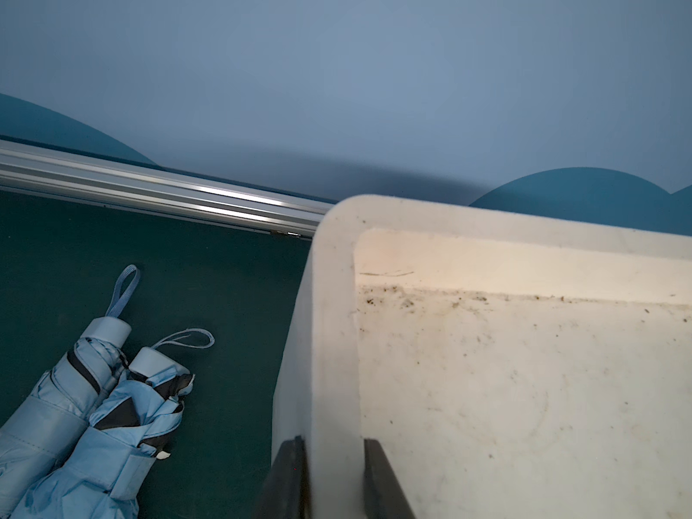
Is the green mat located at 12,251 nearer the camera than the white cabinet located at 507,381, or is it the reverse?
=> the white cabinet
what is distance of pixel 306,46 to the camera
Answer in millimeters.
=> 262 mm
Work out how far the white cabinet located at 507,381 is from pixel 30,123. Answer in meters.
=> 0.495 m
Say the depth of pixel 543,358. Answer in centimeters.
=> 14.5 cm
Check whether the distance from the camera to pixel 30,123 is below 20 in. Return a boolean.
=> true
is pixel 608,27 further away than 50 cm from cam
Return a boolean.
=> false
